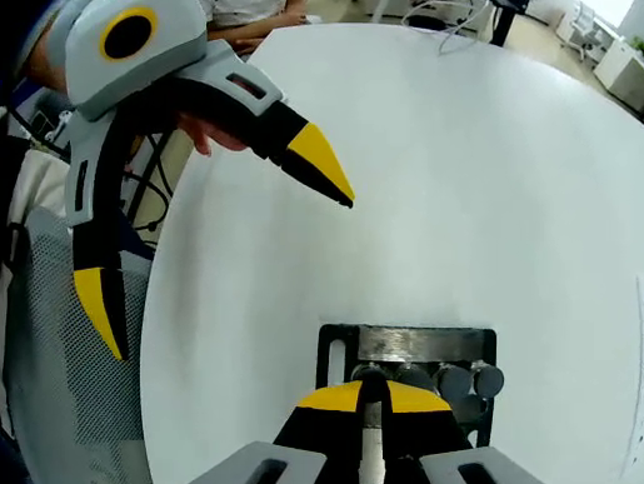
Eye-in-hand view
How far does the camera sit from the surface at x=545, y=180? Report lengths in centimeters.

21.0 cm.

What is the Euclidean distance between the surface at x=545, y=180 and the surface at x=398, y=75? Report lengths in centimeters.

22.8 cm.

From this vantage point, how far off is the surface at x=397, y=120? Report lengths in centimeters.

25.7 cm.

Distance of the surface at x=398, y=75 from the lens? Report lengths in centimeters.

29.1 cm.

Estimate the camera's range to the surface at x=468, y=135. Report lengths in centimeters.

24.1 cm.

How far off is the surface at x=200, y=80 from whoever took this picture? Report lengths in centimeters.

11.5 cm.

